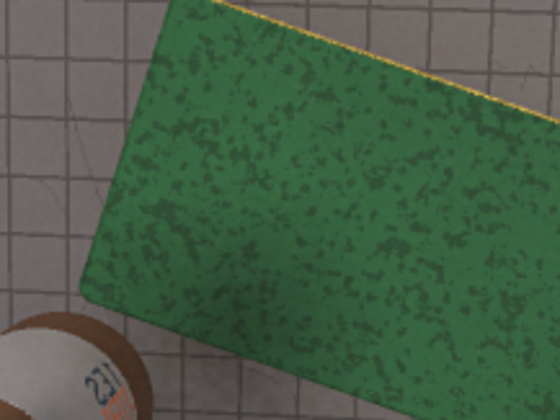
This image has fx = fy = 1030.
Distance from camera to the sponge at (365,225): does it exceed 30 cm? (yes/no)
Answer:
no
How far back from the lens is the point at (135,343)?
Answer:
around 25.0 cm
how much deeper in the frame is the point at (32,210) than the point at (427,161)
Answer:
around 5.0 cm
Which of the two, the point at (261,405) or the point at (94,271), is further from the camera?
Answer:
the point at (261,405)
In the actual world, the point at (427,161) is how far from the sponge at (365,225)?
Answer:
around 1.8 cm
